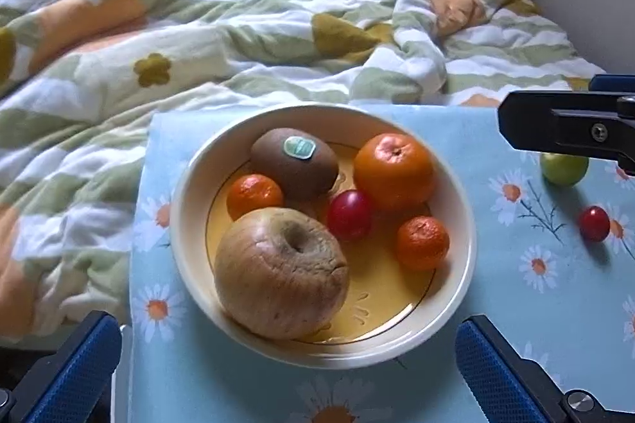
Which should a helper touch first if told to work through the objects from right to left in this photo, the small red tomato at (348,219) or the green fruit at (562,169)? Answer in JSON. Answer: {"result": "the green fruit"}
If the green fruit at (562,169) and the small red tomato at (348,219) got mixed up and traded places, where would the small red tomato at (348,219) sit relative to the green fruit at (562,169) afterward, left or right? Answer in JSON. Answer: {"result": "right"}
